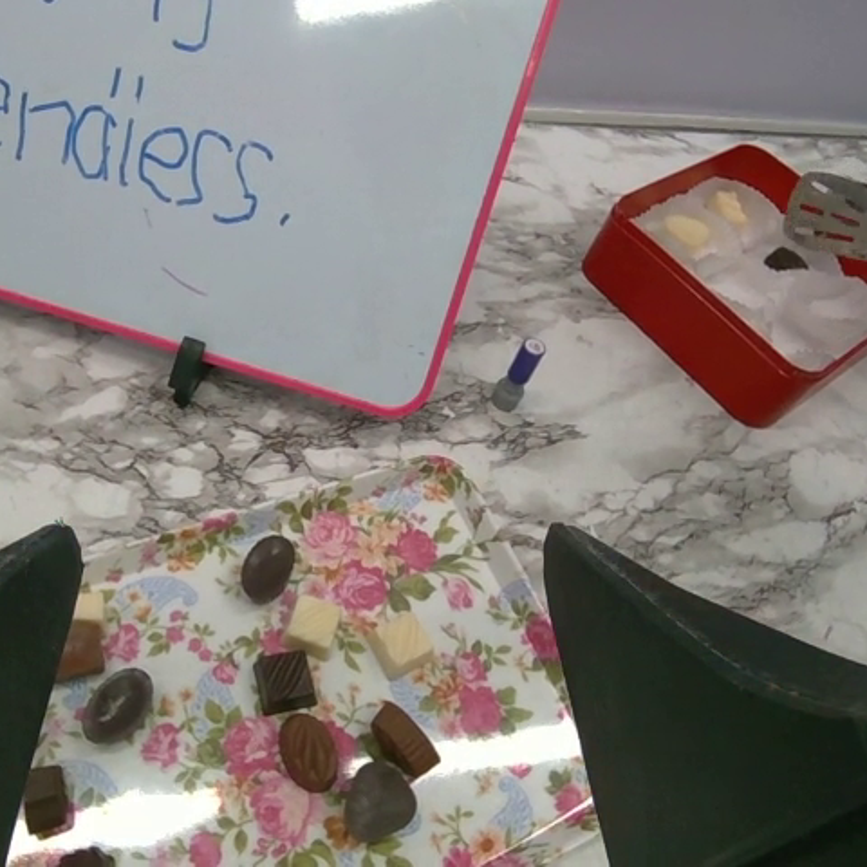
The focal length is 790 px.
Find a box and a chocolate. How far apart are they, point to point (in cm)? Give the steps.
Box: at (687, 232), depth ~ 60.9 cm
Chocolate: at (307, 750), depth ~ 35.8 cm
Offset in the image plane ~ 41.8 cm
Depth offset = 60.9 - 35.8 = 25.1 cm
Distance = sqrt(offset in the image plane**2 + depth offset**2) = sqrt(41.8**2 + 25.1**2) = 48.8 cm
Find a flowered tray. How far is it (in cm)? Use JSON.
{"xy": [477, 723], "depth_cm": 39.1}
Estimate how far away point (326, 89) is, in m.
0.416
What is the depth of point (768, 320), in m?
0.567
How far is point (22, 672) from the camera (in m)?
0.122
